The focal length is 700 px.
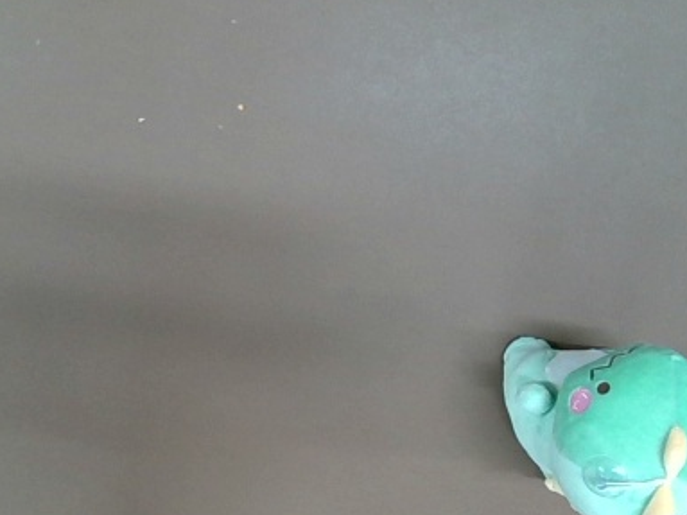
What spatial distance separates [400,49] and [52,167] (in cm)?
29.3

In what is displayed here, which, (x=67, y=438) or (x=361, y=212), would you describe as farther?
(x=67, y=438)

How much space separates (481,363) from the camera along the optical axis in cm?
58.7

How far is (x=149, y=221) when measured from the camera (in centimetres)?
56.9

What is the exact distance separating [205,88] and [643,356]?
1.214 feet

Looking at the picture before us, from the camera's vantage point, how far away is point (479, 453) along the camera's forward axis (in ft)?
1.974

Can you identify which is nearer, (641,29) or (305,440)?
(641,29)

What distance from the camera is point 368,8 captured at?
54.1 cm

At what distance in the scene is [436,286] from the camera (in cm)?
57.7

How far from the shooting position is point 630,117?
553 mm

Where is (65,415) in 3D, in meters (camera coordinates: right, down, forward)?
(-0.250, 0.142, 0.600)

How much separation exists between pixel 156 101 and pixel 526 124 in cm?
28.8

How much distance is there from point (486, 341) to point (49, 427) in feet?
1.296

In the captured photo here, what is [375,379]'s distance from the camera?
1.939ft

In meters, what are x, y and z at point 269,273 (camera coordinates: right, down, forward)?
(-0.062, 0.014, 0.576)

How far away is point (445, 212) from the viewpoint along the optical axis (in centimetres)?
56.7

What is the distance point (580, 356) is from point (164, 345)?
1.104 feet

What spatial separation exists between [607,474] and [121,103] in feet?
1.454

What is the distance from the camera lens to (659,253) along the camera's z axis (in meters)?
0.571

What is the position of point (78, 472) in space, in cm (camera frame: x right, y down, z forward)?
(-24.5, 19.8, 61.0)

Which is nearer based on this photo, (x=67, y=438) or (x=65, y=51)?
(x=65, y=51)
